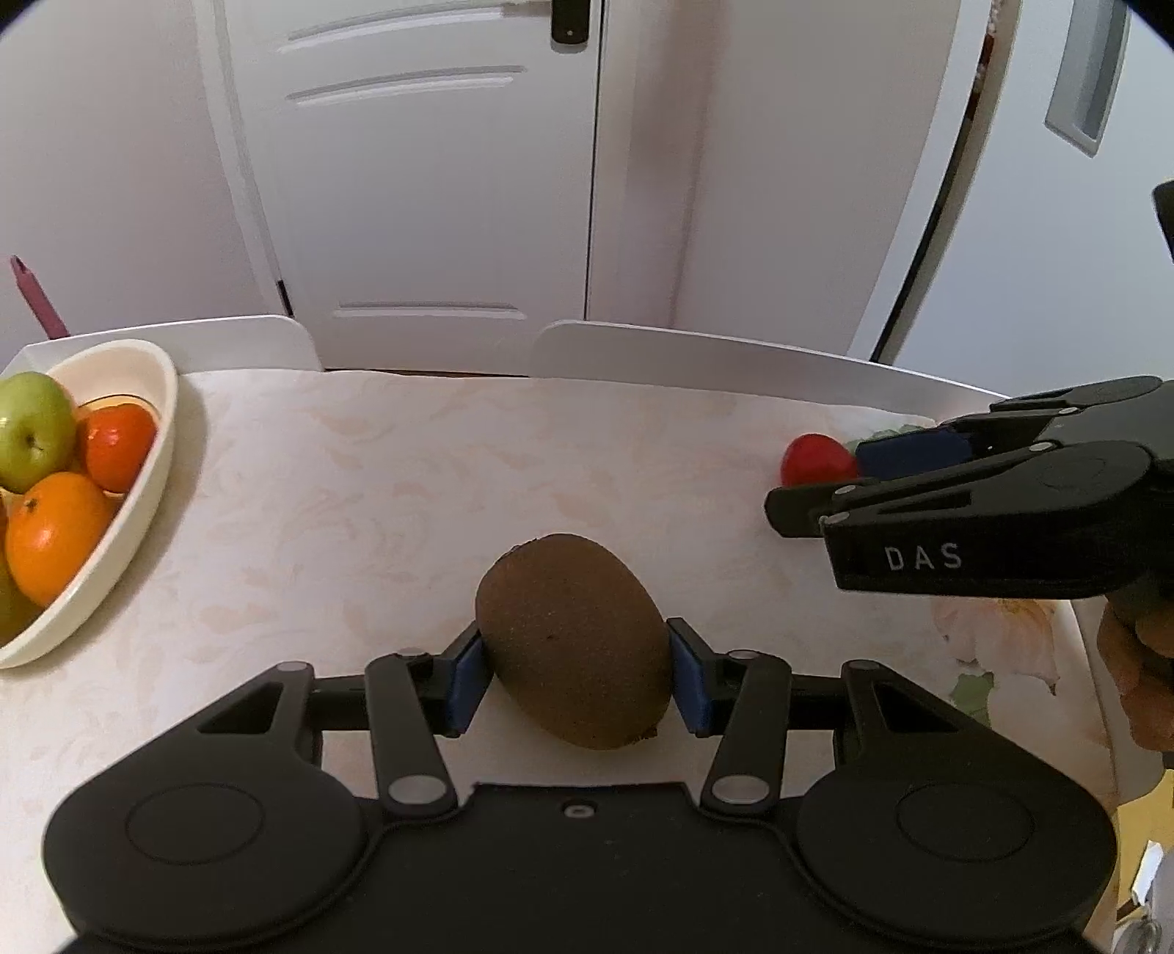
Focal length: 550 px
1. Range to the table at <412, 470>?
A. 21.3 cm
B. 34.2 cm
A
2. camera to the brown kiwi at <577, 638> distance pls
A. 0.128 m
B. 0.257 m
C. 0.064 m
A
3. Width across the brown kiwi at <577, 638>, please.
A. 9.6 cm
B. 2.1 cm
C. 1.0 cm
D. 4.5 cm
D
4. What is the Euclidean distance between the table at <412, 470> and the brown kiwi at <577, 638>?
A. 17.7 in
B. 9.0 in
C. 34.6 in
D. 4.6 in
D
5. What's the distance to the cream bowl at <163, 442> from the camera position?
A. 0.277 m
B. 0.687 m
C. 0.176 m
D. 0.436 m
C
